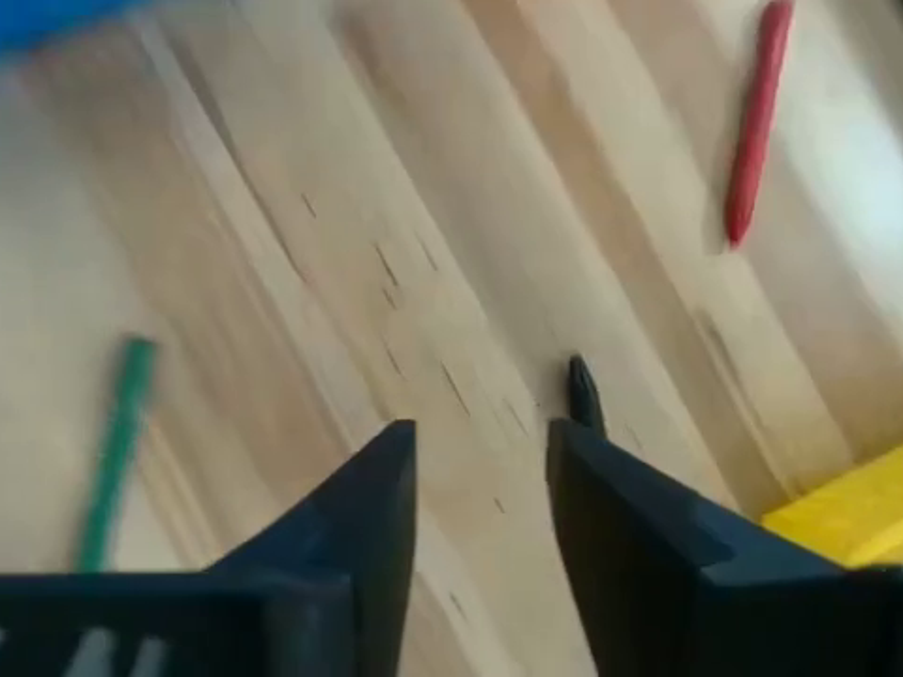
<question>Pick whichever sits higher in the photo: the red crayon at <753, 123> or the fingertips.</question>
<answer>the red crayon at <753, 123></answer>
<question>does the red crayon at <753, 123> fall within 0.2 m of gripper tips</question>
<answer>yes</answer>
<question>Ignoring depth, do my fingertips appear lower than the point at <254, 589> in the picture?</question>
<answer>no</answer>
